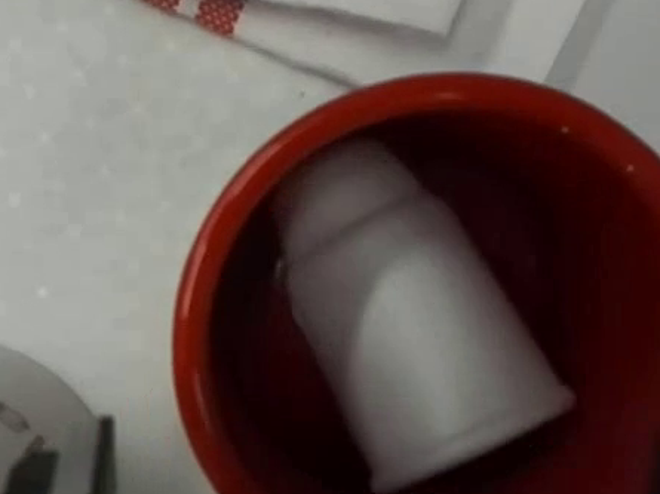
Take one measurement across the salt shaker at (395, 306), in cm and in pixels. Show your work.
Physical size ≈ 3.9 cm
Edge pixels: (310, 349), (484, 262)
Size in pixels = √((484 − 310)² + (349 − 262)²) = 195 px
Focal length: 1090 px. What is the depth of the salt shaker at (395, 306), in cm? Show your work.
Distance = focal length × physical size ÷ size in pixels = 1090 × 3.9 ÷ 195 = 21.8 cm
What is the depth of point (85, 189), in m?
0.265
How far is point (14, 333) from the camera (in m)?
0.271
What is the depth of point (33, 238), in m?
0.268
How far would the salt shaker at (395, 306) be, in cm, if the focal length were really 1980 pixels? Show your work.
Distance = focal length × physical size ÷ size in pixels = 1980 × 3.9 ÷ 195 = 39.6 cm
